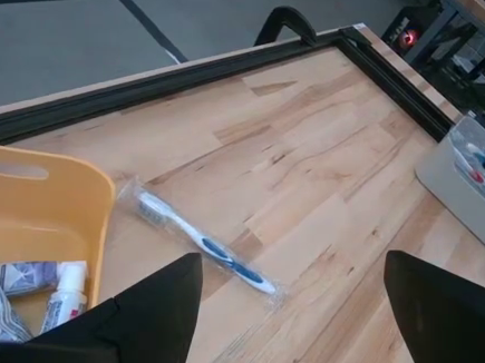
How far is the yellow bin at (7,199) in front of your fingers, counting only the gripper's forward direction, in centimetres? about 16.4 centimetres
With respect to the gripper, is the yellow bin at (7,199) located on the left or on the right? left
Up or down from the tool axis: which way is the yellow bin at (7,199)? down
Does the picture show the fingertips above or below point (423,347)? above
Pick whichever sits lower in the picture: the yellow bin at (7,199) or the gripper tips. the gripper tips
